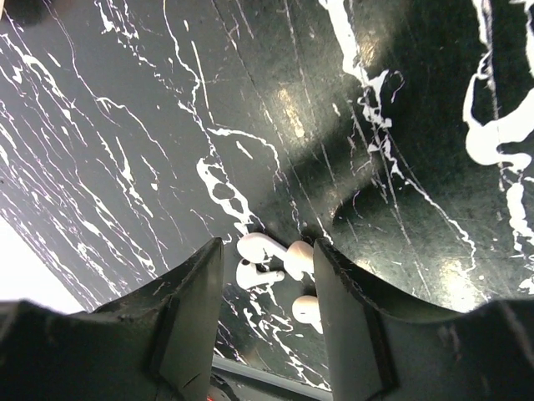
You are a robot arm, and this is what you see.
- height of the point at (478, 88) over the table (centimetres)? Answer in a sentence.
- It's 0.0 centimetres up.
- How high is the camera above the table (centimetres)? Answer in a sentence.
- The camera is at 10.9 centimetres.
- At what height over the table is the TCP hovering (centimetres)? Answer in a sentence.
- The tips are 2.3 centimetres up.
